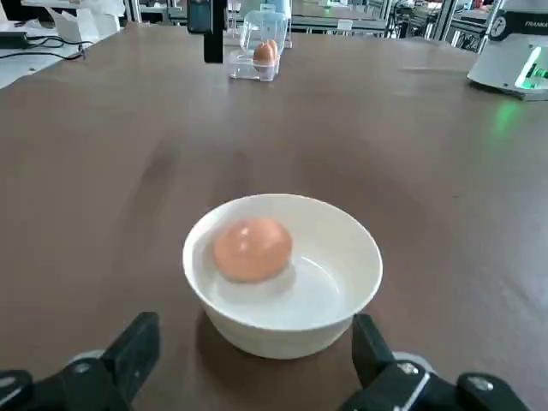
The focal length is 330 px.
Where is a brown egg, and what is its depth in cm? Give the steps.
Location: (252, 248)
Opposite edges: (213, 249), (290, 249)
Apparent size = 290 - 213 = 77 px
Physical size: about 5.3 cm
Depth = focal length * physical size / apparent size = 330 * 5.3 / 77 = 22.7 cm
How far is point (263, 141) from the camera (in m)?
0.45
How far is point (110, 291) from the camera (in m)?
0.23
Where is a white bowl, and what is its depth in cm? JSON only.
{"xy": [289, 316], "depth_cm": 21.2}
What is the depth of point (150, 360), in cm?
13.1
